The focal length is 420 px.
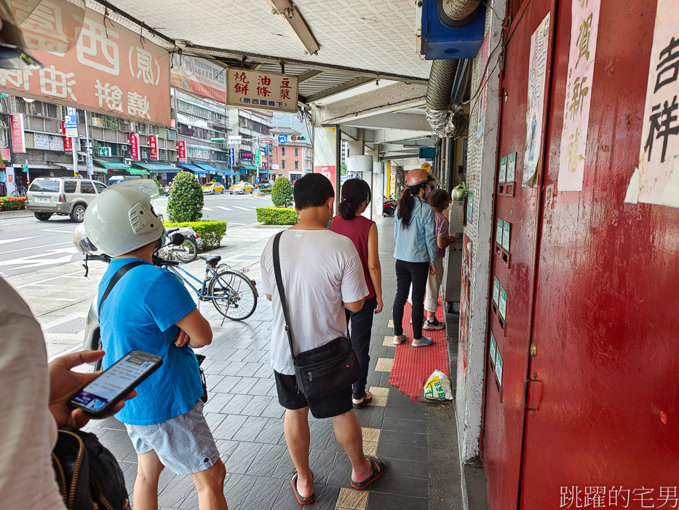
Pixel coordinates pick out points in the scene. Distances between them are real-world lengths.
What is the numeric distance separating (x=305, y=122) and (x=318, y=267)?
872 cm

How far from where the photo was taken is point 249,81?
5.43 metres

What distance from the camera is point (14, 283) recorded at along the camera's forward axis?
781 cm

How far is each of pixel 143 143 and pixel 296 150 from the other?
2823 cm

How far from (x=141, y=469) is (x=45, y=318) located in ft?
16.7

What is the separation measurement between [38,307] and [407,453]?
623 cm

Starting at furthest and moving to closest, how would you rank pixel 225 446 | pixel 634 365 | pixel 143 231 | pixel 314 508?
1. pixel 225 446
2. pixel 314 508
3. pixel 143 231
4. pixel 634 365

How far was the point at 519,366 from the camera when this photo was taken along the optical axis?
57.1 inches

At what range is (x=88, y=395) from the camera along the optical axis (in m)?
1.13

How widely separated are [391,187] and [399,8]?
25.0 m

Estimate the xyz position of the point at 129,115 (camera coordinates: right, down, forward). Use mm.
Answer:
(-1865, -1240, 3703)

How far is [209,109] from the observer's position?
47.6 meters

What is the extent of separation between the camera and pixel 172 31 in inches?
163

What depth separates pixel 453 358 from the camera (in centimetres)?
408

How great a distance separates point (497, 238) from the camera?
210cm

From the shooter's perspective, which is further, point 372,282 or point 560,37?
point 372,282

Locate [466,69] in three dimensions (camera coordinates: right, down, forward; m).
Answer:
(1.22, -1.79, 4.02)

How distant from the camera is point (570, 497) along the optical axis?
0.92m

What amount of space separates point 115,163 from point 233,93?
35486 mm

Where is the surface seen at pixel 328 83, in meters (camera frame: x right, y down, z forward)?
(-0.20, -3.18, 7.71)

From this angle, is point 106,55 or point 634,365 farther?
point 106,55

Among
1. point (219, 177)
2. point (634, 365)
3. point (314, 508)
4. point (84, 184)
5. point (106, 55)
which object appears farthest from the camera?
point (219, 177)

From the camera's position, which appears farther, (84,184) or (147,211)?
(84,184)
